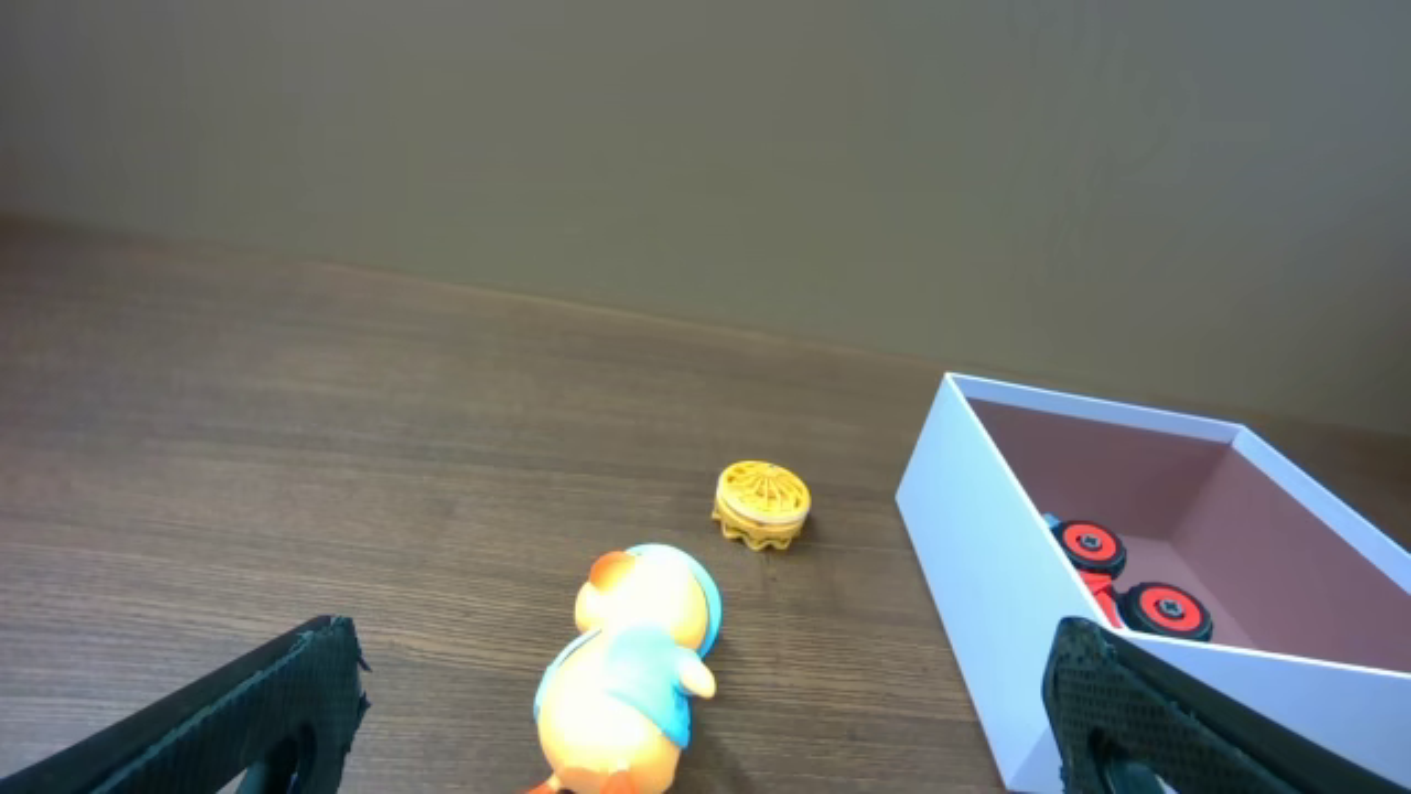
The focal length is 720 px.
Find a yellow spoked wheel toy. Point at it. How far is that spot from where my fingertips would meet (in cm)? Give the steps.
Where the fingertips would meet: at (698, 652), depth ≈ 9.5 cm
Yellow spoked wheel toy: at (761, 492), depth ≈ 38.6 cm
Ahead = object depth − fingertip depth = 38.6 − 9.5 = 29.1 cm
Right of the fingertips ≈ 3.1 cm
Down from the fingertips ≈ 1.7 cm
Distance = √(ahead² + right² + down²) = √(29.1² + 3.1² + 1.7²) = 29.3 cm
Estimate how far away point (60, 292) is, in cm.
47.6
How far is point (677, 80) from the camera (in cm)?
53.5
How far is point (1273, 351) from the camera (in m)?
0.663
